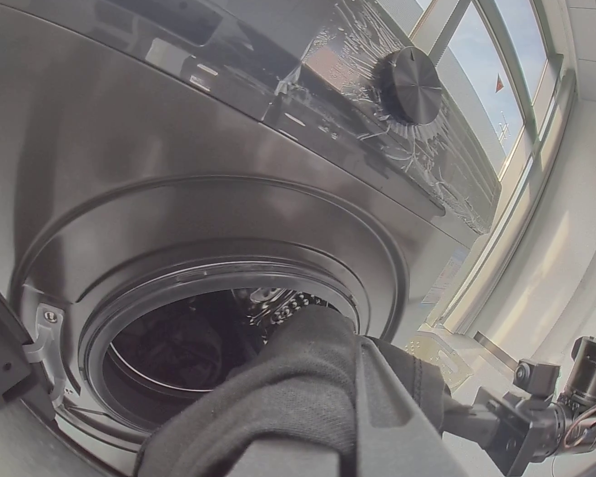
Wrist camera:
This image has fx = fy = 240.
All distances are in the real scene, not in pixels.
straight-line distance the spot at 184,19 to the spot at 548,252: 2679 mm
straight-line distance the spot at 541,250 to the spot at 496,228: 579 mm
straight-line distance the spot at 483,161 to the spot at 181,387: 530 mm
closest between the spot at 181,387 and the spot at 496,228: the spot at 181,387
